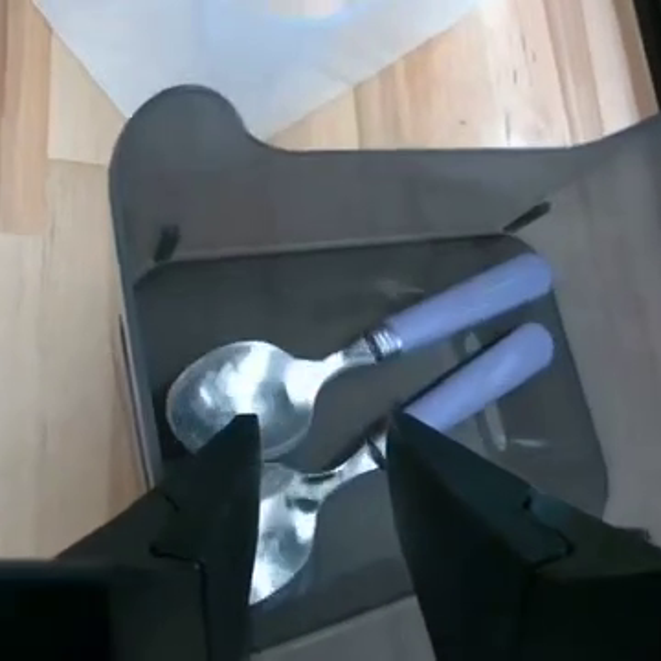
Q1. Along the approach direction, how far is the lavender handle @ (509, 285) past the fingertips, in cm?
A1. 12.5

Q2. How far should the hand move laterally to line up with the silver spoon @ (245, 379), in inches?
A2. left by 0.8

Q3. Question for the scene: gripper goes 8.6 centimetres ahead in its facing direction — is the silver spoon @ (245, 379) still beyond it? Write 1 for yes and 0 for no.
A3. 0

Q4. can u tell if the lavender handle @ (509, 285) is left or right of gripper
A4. right

